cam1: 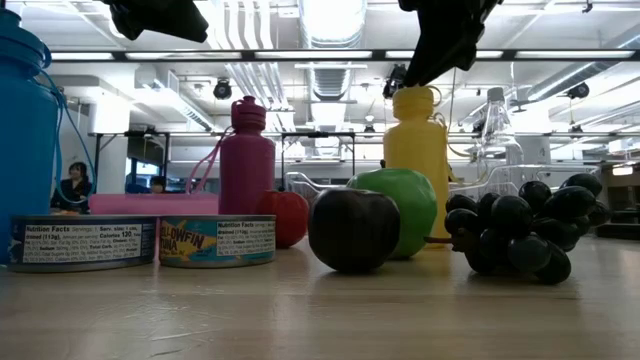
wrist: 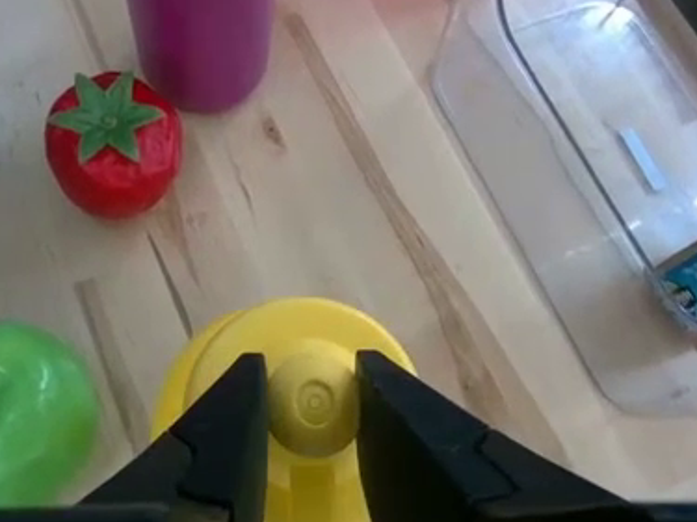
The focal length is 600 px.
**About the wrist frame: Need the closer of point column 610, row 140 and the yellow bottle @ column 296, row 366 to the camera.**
the yellow bottle @ column 296, row 366

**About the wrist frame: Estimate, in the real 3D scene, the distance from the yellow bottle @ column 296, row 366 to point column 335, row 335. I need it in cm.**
Estimated: 1.3 centimeters.

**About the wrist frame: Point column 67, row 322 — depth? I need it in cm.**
28.0 centimeters from the camera.

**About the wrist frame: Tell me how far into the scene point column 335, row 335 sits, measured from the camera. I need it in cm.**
It's 11.9 centimeters away.

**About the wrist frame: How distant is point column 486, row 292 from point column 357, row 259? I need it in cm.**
Around 6.9 centimeters, point to point.

